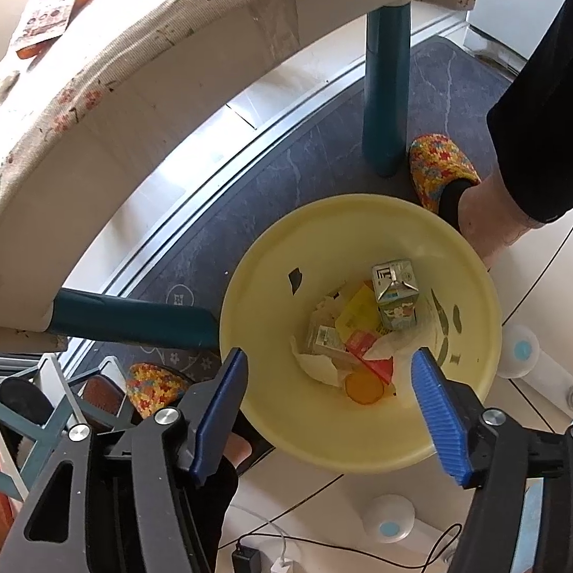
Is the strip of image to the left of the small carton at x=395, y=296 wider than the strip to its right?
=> yes
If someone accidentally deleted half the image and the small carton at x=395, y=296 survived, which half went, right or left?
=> left
